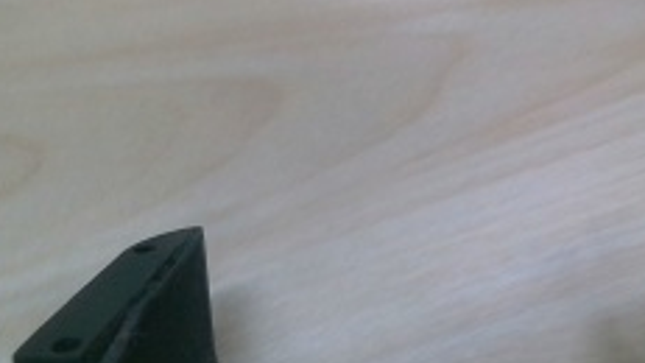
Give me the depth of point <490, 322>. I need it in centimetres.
10.6 cm.
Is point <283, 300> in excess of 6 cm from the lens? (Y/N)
Y.
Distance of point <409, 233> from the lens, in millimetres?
115 mm.
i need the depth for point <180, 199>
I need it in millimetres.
121 mm.
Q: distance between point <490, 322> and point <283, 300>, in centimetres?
3.8 cm.
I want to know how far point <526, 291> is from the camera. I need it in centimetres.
10.9 cm.
